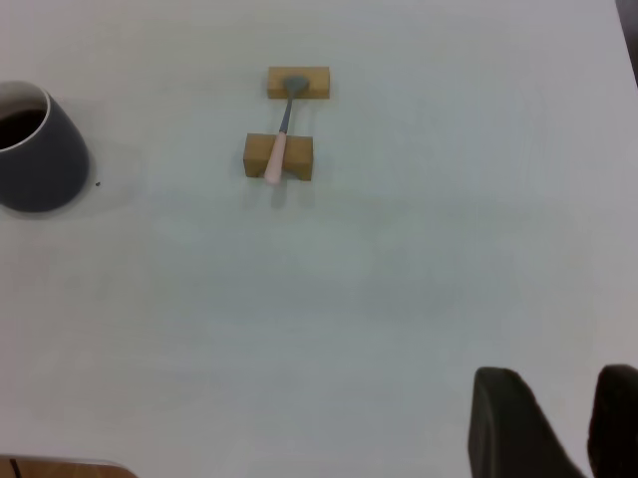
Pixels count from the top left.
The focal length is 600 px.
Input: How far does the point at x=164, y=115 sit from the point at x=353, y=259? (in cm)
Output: 24.8
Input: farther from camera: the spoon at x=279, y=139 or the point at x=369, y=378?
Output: spoon at x=279, y=139
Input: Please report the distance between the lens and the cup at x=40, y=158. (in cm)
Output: 51.0
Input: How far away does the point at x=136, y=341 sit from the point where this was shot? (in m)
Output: 0.494
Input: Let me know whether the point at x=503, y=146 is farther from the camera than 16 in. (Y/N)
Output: Y
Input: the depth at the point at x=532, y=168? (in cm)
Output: 58.6
